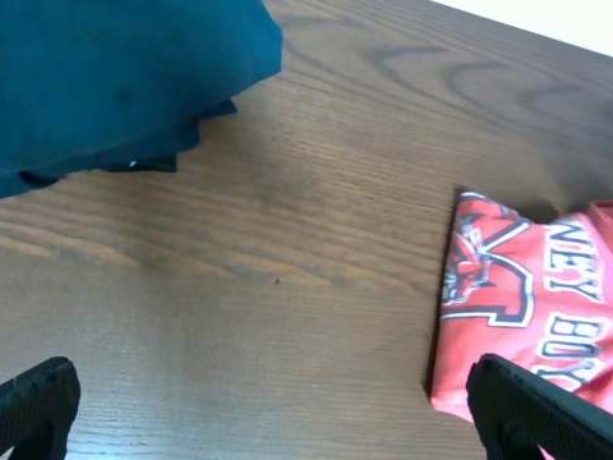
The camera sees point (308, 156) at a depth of 0.393 m.
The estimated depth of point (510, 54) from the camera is 0.526 m.
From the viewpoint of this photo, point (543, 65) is 0.542 m away.
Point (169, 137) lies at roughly 0.280 m from the camera.
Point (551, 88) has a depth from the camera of 0.535 m.
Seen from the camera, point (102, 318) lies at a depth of 0.298 m.
